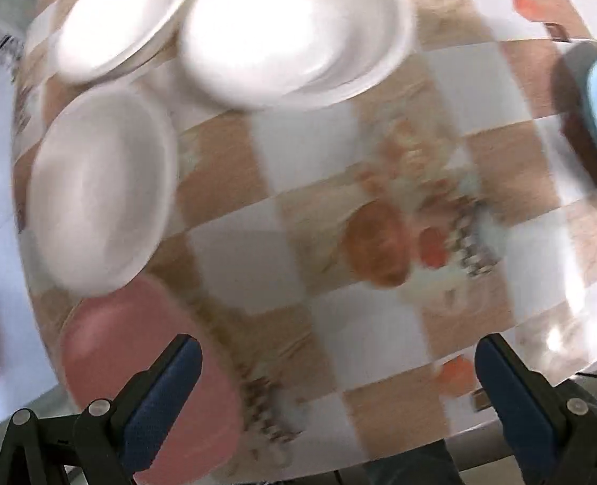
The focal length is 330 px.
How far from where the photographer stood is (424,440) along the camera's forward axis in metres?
0.22

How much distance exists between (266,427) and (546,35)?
0.42 m

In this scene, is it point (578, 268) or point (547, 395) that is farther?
point (578, 268)

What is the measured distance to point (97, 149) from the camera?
0.846 ft

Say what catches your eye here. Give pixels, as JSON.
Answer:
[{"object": "pink plate", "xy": [132, 365]}]

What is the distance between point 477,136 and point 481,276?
104mm

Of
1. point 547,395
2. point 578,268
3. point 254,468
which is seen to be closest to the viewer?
point 547,395

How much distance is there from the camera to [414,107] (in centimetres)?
22.0

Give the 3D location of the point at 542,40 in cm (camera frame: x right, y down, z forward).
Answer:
(20.1, -17.7, 18.0)

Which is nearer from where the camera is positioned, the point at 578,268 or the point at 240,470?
the point at 578,268

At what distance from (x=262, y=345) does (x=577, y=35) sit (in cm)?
40.0

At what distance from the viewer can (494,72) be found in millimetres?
194

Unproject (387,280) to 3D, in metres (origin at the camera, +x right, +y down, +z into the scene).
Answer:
(0.063, 0.027, 0.224)

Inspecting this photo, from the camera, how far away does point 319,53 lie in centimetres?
23.6

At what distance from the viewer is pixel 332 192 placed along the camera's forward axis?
0.755 ft

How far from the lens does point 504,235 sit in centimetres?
20.2

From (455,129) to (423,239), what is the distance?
8.7cm

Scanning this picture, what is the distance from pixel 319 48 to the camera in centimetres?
23.5
